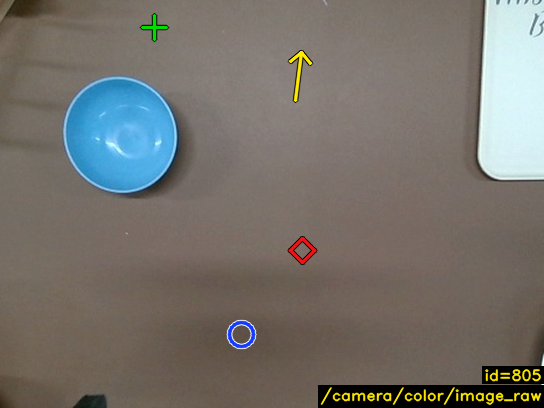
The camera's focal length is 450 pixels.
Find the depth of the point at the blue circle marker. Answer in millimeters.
Somewhere near 609 mm.

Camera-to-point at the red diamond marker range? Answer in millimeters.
The depth is 599 mm.

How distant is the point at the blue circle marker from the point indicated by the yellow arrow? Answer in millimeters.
I get 379 mm.

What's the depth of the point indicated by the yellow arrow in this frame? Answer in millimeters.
About 580 mm.

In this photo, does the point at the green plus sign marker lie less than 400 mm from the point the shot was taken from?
nope

